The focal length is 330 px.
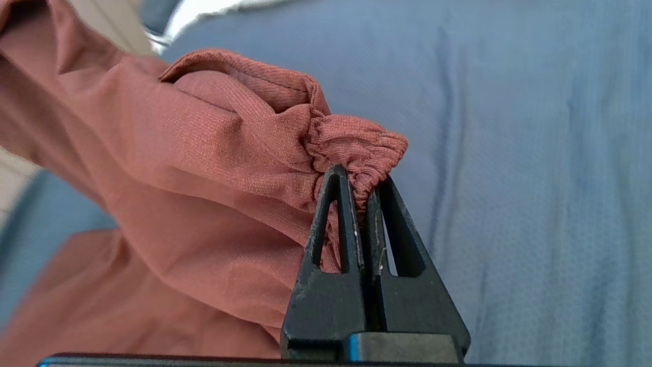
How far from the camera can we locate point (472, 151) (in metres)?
0.38

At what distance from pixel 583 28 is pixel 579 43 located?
2.8cm

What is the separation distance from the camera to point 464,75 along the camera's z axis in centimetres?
43.1

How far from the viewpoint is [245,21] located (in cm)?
60.1

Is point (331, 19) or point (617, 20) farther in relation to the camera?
point (331, 19)

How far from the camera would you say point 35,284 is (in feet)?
1.26

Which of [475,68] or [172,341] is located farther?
[475,68]

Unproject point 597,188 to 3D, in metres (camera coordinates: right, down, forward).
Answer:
(0.272, 0.003, 0.327)

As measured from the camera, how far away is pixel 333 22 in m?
0.54

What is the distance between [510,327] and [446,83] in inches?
11.72

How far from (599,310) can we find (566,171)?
0.455ft

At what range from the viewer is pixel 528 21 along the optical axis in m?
0.45

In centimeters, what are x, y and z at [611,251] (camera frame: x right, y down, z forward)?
(26.1, 6.1, 29.8)

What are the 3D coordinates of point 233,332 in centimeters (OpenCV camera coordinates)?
(-9.2, 14.3, 31.7)

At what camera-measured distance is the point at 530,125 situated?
377mm

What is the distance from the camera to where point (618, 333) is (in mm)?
270

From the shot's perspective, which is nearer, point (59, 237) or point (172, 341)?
point (172, 341)

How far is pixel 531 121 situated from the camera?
14.92 inches

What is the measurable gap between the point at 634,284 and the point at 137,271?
0.49 meters

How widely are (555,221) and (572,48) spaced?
243 millimetres

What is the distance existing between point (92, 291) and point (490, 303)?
0.42 m
